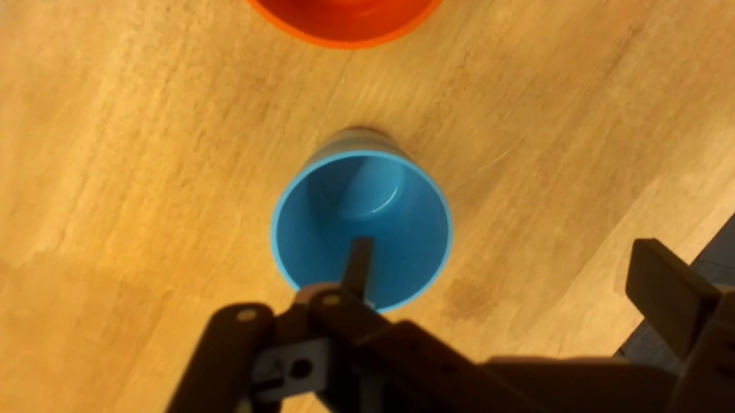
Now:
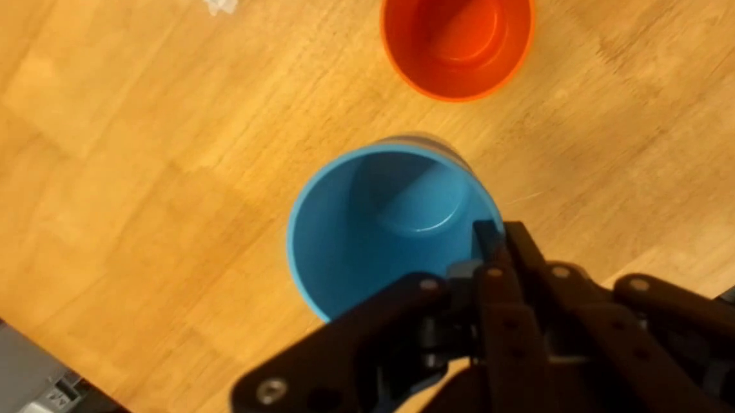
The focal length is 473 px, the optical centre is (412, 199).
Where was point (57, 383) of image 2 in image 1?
out of view
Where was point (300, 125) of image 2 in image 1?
[164, 154]
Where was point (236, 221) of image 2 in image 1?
[119, 311]
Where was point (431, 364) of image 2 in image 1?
on the gripper
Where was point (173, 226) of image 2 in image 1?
[28, 345]
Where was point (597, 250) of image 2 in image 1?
[593, 200]
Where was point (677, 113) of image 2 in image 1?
[648, 3]
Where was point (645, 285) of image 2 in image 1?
on the gripper
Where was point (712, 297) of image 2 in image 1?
[729, 215]
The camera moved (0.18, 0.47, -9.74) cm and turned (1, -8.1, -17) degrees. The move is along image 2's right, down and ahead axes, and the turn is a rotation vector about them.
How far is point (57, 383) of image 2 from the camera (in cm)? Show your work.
Match in image 1: out of view, so can't triangulate
Estimated depth ≈ 137.3 cm
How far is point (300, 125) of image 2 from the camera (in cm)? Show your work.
Match in image 1: (164, 154)
Lens distortion: small
With the camera's turn undone = (164, 154) rotated by (-1, 8.1, 17) degrees = (264, 108)
Shift in x = 264 - 300 = -36 px
Pixels from centre = 264 - 412 = -148 px
Depth = (focal length × move right - pixels from centre × move ahead) / shift = (473 × 0.18 - (-148) × (-9.74)) / (-36) = (85.14 - 1441.52) / (-36) = -1356.38 / (-36) = 37.7 cm
